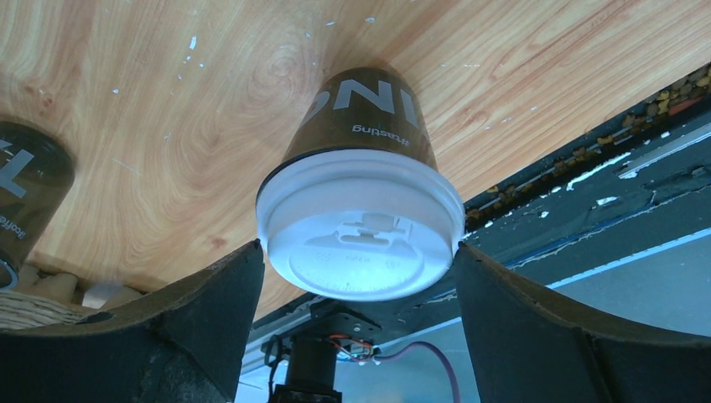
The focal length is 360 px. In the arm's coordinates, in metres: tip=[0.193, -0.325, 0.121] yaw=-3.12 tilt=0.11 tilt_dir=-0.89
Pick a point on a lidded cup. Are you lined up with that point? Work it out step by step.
Lidded cup: pixel (360, 227)
Going straight down, the gripper lands at: (358, 247)
Offset right in the picture ≈ 0.001 m
Offset up in the picture ≈ 0.023 m
Picture right, in the arm's axes = (cos(yaw), sin(yaw)) = (cos(-3.12), sin(-3.12)) = (-1.000, -0.022)
Picture up, in the arm's axes = (-sin(yaw), cos(yaw)) = (0.022, -1.000)
Move = offset right * picture right + offset up * picture up = 0.001 * (-1.000, -0.022) + 0.023 * (0.022, -1.000) = (0.000, -0.023) m
Target = tip + move = (0.193, -0.325) + (0.000, -0.023) = (0.193, -0.348) m
Length of the move = sqrt(0.000^2 + (-0.023)^2) = 0.023 m
Lined up (within 0.02 m)? 0.023 >= 0.02, so no
